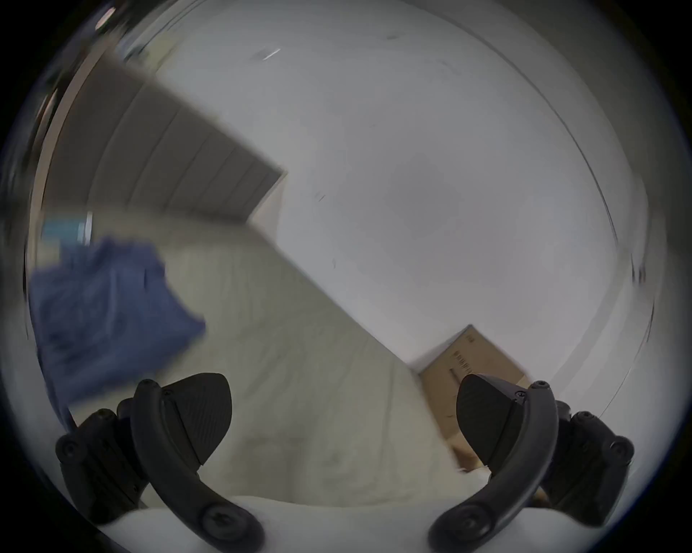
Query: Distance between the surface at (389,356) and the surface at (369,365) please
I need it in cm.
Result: 32.4 centimetres
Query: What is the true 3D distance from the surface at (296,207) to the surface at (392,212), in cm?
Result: 53.9 centimetres
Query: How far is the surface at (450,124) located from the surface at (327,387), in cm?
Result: 147.1 centimetres
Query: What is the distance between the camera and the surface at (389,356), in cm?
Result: 113.6 centimetres
